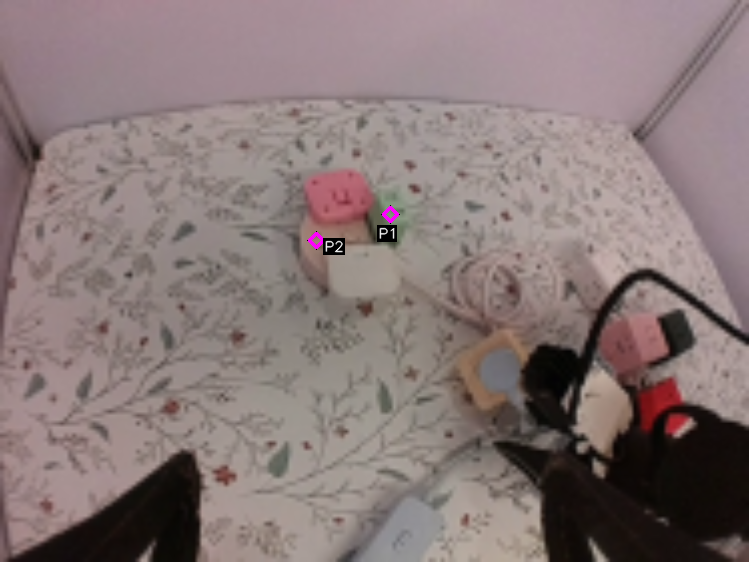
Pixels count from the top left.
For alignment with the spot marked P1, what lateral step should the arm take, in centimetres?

1.7 to the right

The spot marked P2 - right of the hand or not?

No

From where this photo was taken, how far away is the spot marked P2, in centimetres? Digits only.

38.7

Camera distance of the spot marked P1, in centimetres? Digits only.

36.4

